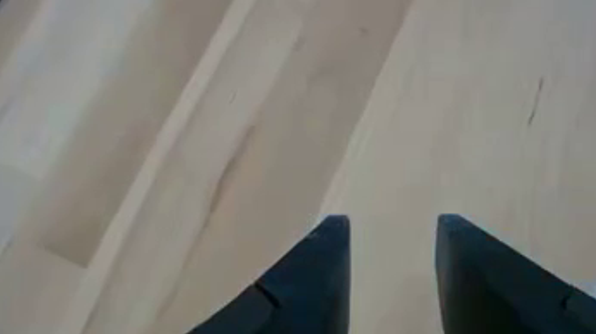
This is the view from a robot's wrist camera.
[INFO] the surface at (378,148) camera distance: 10.0 inches
[INFO] the surface at (74,49) camera distance: 12.2 inches
[INFO] the surface at (438,59) camera distance: 10.4 inches
[INFO] the surface at (541,324) camera distance: 2.5 inches
[INFO] the surface at (560,128) camera distance: 9.4 inches
